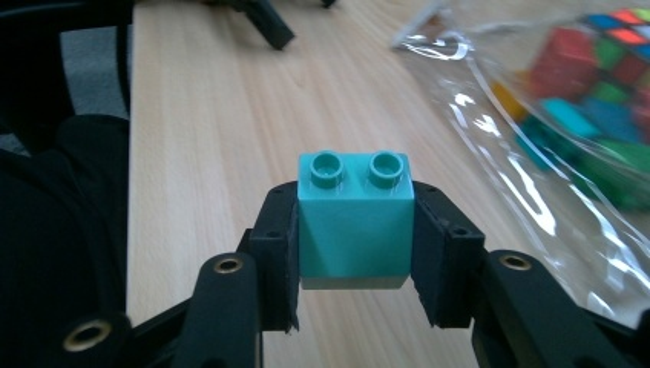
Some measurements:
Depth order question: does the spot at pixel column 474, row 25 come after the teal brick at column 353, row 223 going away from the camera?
Yes.
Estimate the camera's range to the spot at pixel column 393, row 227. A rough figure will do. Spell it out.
Nine centimetres.
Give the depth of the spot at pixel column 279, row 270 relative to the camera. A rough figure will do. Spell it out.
Seven centimetres.
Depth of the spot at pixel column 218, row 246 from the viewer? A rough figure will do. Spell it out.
Eighteen centimetres.
